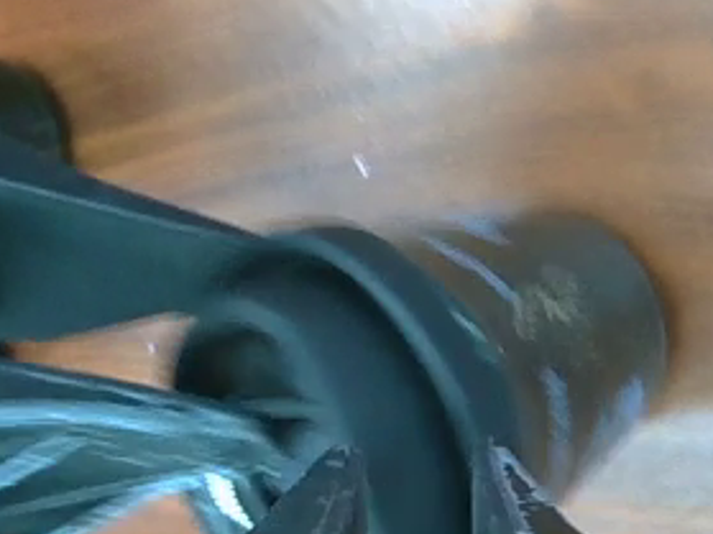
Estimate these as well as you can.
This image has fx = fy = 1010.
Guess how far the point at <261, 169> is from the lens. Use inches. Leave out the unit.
12.9

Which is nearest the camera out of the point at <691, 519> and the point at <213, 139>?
point at <691, 519>

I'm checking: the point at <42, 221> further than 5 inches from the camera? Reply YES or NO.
YES

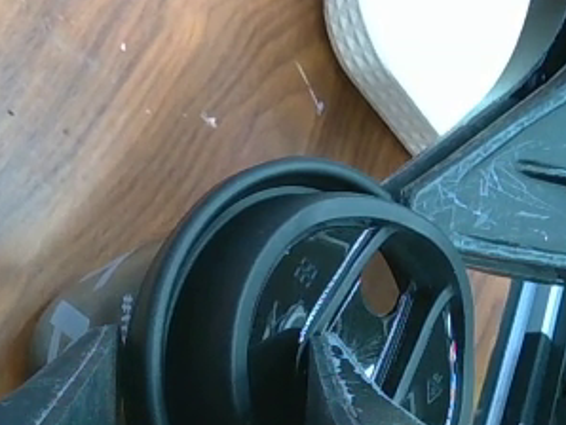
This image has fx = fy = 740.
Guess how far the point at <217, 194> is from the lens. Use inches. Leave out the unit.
5.2

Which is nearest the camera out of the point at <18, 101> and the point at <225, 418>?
point at <225, 418>

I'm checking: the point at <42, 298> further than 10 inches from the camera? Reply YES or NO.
NO

